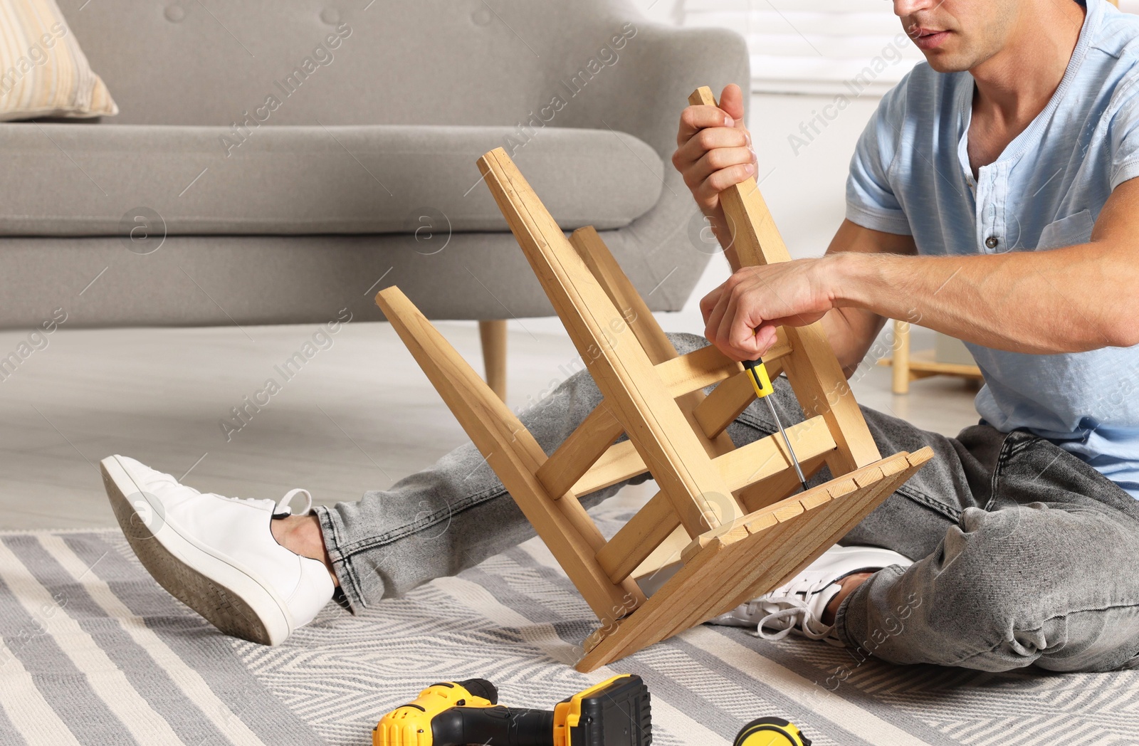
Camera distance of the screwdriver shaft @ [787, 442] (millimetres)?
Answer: 1528 mm from the camera.
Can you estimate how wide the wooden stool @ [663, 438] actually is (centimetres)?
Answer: Maybe 36.1 cm.
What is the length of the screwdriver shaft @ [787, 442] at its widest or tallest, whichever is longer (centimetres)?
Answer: It comes to about 9.7 cm.
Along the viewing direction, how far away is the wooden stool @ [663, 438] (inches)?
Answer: Maybe 55.8 in.
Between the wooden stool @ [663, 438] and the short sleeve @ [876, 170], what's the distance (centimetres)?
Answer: The distance is about 54.1 cm.
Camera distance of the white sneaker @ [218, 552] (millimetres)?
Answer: Roughly 1586 mm from the viewpoint.
